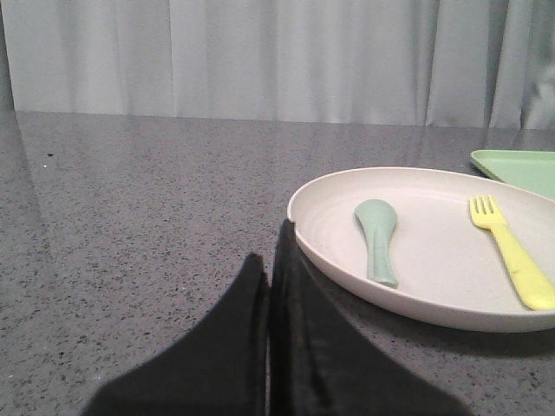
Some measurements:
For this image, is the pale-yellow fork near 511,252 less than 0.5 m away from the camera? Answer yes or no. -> yes
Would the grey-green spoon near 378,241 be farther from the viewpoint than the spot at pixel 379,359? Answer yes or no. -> yes
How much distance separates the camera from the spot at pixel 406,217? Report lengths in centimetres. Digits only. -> 37
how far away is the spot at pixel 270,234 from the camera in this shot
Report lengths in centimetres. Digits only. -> 35
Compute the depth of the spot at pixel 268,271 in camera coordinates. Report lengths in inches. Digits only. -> 12
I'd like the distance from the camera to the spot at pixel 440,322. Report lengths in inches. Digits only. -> 9
